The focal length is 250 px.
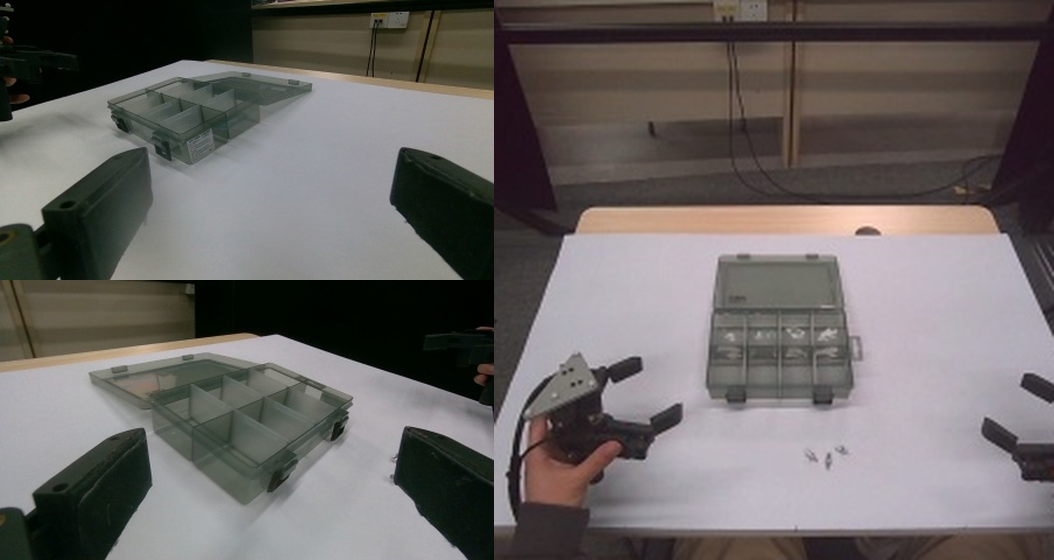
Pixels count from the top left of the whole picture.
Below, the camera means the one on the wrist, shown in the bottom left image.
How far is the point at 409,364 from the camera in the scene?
0.799 meters

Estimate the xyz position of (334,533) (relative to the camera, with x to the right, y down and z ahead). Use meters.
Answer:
(0.065, 0.084, 0.187)

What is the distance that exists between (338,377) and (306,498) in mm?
334

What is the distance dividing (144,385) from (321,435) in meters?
0.228

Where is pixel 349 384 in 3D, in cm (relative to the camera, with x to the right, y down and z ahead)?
(18.8, -6.5, 46.1)

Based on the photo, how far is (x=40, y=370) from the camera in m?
0.326

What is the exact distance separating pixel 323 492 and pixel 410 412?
271 millimetres

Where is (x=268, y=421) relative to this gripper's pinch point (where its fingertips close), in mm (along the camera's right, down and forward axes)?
(14, -6, 163)

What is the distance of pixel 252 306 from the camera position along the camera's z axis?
1193 millimetres

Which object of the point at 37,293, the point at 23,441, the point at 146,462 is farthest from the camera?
the point at 37,293

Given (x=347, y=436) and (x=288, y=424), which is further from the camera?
(x=347, y=436)

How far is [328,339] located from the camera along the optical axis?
38.14 inches

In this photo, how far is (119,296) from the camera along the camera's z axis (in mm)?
1352

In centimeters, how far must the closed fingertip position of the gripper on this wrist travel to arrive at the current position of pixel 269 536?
9.7

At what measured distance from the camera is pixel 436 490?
7.2cm

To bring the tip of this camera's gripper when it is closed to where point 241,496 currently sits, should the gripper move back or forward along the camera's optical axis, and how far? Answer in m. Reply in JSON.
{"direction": "forward", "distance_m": 0.080}

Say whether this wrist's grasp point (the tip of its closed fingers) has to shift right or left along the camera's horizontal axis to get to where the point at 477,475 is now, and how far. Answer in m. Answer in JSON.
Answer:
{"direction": "right", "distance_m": 0.047}

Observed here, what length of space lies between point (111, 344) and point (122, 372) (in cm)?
130.3

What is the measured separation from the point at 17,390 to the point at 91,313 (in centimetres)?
125.8

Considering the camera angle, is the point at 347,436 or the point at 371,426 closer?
the point at 347,436

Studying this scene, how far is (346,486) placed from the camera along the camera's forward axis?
0.764 feet

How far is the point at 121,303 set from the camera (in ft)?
4.531

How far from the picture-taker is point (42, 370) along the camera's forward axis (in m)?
0.327

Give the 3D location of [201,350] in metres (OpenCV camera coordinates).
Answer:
(-0.088, -0.135, 0.492)

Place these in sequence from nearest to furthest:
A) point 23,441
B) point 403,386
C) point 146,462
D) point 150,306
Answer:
point 146,462 → point 23,441 → point 403,386 → point 150,306

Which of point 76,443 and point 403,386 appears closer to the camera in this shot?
point 76,443

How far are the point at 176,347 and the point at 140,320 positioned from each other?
3.864 ft
